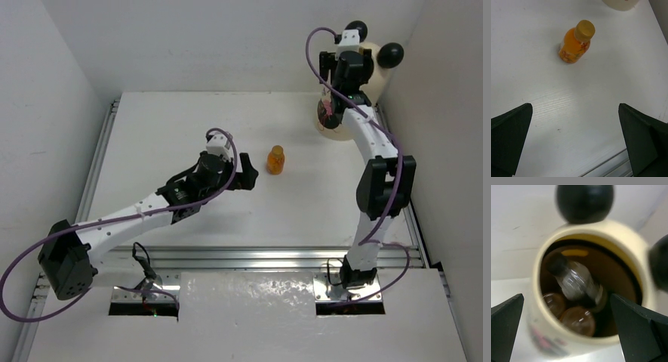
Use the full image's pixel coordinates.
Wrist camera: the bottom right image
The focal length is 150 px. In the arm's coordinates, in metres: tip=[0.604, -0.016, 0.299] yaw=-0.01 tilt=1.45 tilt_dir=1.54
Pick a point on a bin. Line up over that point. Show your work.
Bin: pixel (537, 281)
Going straight down, the gripper lands at: (544, 345)
Offset right in the image ≈ -0.032 m
Offset up in the image ≈ 0.033 m
Image right, in the arm's axes = (cos(yaw), sin(yaw)) = (cos(-0.01), sin(-0.01)) = (1.000, -0.010)
Image up, in the arm's axes = (-sin(yaw), cos(yaw)) = (0.010, 1.000)
Move = offset right · image right + offset up · image up = -0.032 · (1.000, -0.010) + 0.033 · (0.010, 1.000) = (-0.032, 0.033) m
New position = tip + move = (0.604, -0.016) + (-0.032, 0.033) = (0.572, 0.017) m
Length of the move = √((-0.032)² + 0.033²) = 0.046 m
Lined up to begin with (within 0.02 m)? 0.046 ≥ 0.02, so no
